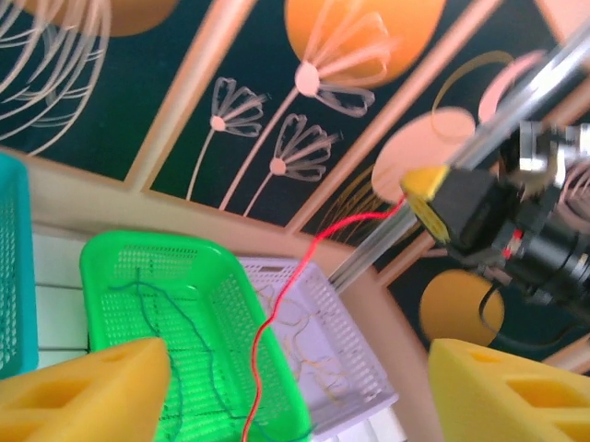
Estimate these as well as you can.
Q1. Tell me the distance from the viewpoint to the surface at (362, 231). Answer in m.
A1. 0.929

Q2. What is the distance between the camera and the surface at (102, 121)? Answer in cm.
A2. 52.3

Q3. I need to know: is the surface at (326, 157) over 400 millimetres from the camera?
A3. Yes.

